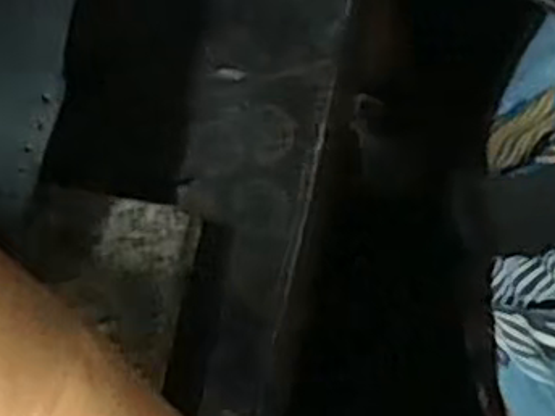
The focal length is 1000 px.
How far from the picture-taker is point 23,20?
309 mm

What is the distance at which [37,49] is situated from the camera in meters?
0.307

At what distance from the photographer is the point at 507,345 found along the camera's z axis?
40.7 cm

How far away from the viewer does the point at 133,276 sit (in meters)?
0.314

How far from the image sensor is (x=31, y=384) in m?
0.238

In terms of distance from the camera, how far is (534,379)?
15.35 inches

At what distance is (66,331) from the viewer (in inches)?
9.76
